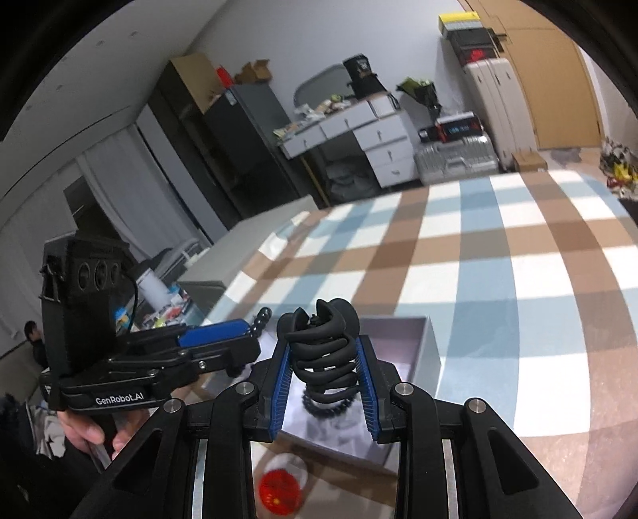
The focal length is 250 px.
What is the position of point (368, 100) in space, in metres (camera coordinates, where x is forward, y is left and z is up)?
(1.242, -0.268, 1.109)

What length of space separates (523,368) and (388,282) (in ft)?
0.611

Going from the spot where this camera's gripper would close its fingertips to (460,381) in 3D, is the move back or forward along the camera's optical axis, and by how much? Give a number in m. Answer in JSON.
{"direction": "forward", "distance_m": 0.025}

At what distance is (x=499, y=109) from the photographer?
86.4 centimetres

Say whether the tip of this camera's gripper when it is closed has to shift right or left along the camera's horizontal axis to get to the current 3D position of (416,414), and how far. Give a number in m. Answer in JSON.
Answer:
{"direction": "right", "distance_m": 0.027}

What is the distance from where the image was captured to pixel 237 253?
565mm

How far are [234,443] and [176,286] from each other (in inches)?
50.26

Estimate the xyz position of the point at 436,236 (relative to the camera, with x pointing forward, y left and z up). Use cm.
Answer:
(31.3, -15.4, 5.6)

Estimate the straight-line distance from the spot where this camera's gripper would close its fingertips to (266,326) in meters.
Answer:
0.138

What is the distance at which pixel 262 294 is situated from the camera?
43.2 centimetres

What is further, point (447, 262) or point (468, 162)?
point (468, 162)

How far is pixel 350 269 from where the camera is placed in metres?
0.355

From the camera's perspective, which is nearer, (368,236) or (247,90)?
(368,236)

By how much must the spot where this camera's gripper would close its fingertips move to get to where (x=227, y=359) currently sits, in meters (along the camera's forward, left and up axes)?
(0.009, 0.062, -0.014)

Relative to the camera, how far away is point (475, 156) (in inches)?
39.11

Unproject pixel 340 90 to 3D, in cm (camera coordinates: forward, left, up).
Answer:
(154.1, -11.7, 148.8)

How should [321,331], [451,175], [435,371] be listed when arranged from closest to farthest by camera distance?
1. [321,331]
2. [435,371]
3. [451,175]

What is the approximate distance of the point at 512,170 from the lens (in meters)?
1.049

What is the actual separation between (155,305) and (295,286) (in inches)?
41.70

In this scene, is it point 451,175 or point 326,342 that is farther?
point 451,175

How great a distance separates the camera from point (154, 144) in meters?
2.245

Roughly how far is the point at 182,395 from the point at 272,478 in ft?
0.746

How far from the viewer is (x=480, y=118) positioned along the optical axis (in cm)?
113.7

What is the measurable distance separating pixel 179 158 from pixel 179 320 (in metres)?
2.451

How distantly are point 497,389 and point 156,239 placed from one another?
3.504 meters

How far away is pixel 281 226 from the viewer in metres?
0.576

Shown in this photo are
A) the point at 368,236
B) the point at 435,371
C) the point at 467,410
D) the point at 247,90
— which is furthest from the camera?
the point at 247,90
